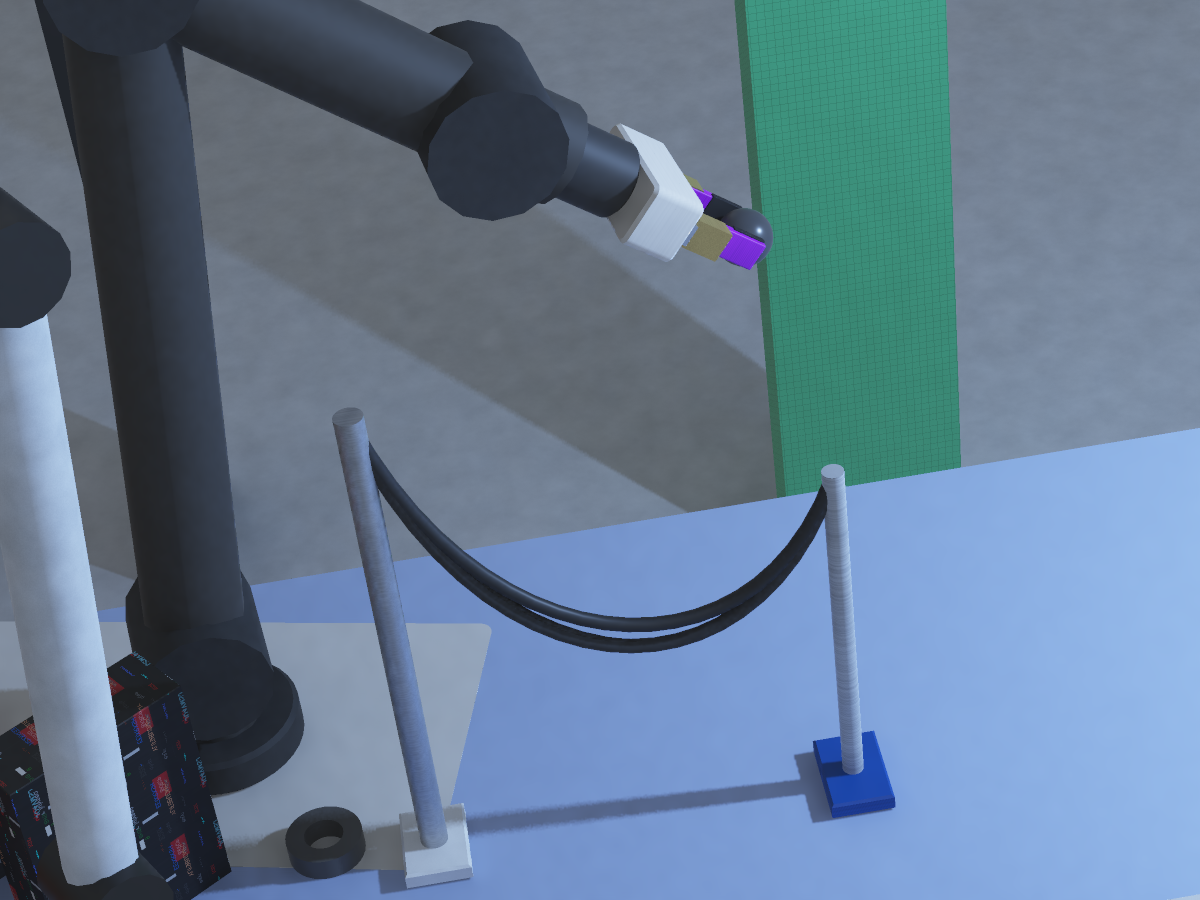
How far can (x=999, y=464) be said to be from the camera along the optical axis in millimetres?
2451

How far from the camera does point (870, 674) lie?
224.5cm

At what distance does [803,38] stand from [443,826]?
1343mm

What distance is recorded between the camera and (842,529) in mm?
1980

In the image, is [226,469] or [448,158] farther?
[226,469]

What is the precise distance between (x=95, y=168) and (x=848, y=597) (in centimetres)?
64.3

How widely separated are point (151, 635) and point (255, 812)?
173mm

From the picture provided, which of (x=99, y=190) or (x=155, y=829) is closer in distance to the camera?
(x=99, y=190)

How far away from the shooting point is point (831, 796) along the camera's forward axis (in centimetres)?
211.5

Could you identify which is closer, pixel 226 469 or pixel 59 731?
pixel 59 731

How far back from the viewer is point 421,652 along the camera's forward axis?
7.640 feet

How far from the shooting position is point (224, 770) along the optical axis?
7.196 feet

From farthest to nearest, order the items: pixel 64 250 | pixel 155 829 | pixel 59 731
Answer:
pixel 155 829 → pixel 59 731 → pixel 64 250

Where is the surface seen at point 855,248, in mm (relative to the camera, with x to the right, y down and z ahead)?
(319, -251, 3324)

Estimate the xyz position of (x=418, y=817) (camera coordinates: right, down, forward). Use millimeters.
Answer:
(-143, 290, 2099)

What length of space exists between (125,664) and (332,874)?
243 mm

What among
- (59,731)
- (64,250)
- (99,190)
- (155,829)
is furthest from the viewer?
(155,829)

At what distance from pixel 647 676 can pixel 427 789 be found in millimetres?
272

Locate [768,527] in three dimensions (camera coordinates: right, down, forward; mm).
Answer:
(153, 70, 2415)

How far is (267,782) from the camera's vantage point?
221.9 centimetres

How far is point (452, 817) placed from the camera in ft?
7.026

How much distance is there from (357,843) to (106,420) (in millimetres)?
2067

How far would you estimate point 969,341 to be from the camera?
400.3cm
